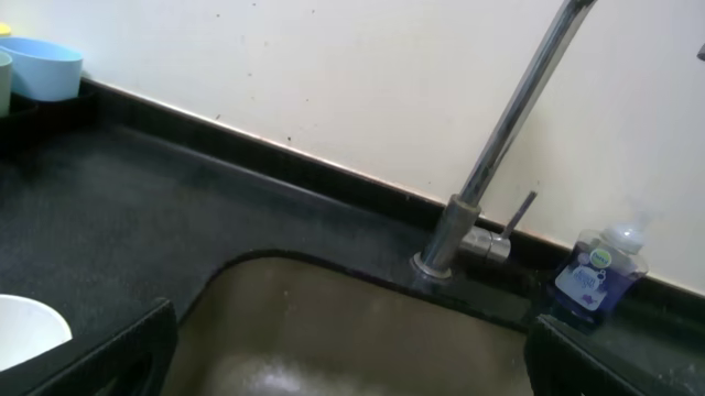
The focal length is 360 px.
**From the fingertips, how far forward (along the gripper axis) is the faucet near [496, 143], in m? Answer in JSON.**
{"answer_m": 0.285}

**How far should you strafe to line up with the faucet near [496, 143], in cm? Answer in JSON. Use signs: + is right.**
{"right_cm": 14.2}

